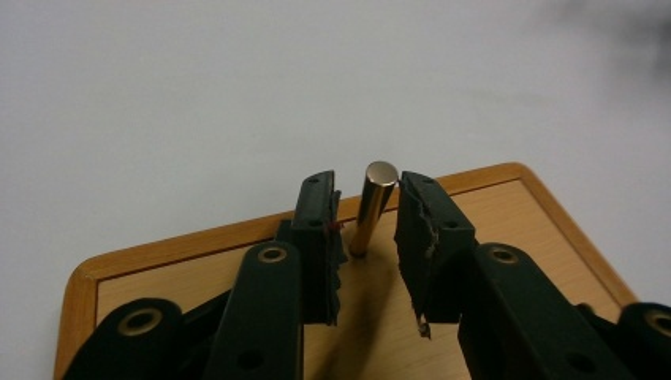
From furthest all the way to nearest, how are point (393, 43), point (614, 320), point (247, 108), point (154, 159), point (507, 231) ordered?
1. point (393, 43)
2. point (247, 108)
3. point (154, 159)
4. point (507, 231)
5. point (614, 320)

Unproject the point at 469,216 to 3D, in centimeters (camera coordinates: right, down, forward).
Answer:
(4.9, 1.0, 12.7)

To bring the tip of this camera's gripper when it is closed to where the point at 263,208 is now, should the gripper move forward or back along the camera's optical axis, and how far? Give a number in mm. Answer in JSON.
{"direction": "forward", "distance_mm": 33}

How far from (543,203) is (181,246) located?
0.437 feet

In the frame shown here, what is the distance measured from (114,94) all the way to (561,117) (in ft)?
0.820

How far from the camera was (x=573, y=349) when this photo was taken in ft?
0.153

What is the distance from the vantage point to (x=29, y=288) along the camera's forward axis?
0.391ft

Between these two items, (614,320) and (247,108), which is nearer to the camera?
(614,320)

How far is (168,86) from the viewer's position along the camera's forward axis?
0.613 ft

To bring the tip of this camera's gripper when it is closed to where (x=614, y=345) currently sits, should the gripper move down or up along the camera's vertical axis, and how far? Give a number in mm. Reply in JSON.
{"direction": "down", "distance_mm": 18}

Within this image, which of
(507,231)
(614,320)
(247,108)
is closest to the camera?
(614,320)

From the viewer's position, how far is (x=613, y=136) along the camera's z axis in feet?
0.637

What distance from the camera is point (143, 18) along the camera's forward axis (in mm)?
225

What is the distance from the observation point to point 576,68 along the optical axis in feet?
0.765

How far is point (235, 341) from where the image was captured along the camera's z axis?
0.162 ft

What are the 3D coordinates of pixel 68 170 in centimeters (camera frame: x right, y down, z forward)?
(-11.7, -0.9, 14.9)

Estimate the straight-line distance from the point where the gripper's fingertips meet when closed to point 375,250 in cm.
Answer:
1.4

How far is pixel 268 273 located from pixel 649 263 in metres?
0.170

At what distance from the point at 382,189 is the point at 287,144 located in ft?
0.322

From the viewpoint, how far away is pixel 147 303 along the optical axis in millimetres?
60

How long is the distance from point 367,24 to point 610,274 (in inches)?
8.14

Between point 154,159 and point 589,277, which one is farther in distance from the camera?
point 154,159

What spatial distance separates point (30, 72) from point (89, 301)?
16.0 centimetres

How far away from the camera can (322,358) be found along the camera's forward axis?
95mm

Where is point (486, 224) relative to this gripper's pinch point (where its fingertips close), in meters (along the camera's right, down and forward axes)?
(0.046, 0.005, 0.012)

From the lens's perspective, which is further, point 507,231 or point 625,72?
point 625,72

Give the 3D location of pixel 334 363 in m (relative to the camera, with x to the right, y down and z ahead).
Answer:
(0.000, 0.048, 0.095)
